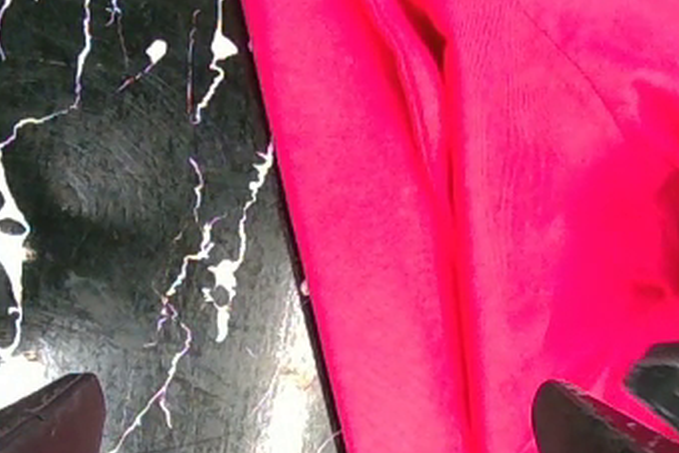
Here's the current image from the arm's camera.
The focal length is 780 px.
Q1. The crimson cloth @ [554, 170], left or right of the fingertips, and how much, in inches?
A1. About 3 inches to the right.

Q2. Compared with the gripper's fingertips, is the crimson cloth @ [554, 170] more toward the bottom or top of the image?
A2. The crimson cloth @ [554, 170] is closer to the top edge than the gripper's fingertips.

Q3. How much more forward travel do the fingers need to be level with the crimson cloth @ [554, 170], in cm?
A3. Something like 14 centimetres.

